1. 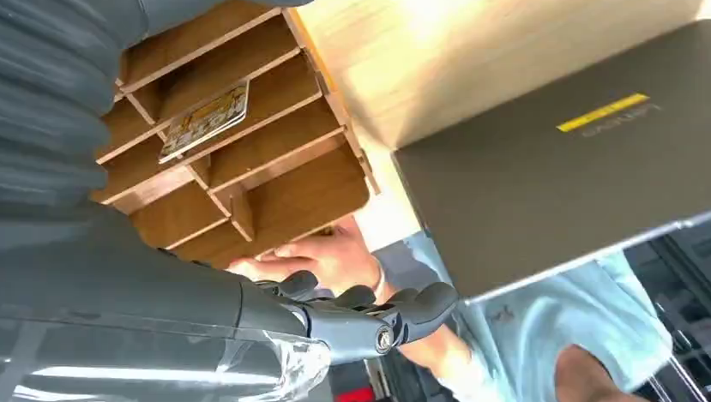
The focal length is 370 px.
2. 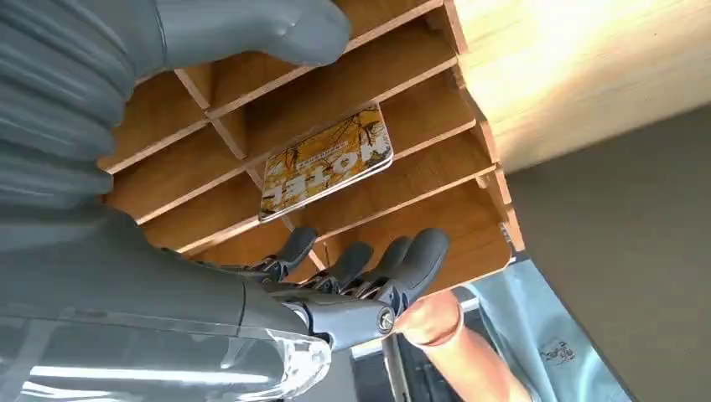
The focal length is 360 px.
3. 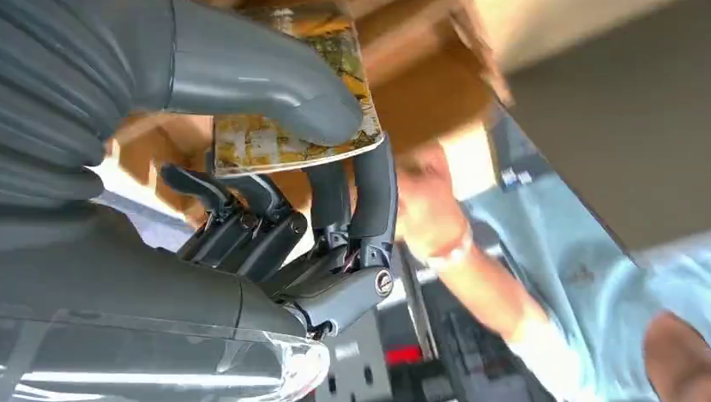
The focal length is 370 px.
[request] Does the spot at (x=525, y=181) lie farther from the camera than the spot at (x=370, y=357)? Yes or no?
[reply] no
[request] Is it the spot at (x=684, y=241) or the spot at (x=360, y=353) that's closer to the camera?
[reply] the spot at (x=684, y=241)
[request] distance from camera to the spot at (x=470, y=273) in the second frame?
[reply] 0.203 meters
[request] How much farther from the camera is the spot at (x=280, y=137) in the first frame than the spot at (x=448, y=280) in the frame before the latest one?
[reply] 0.036 meters
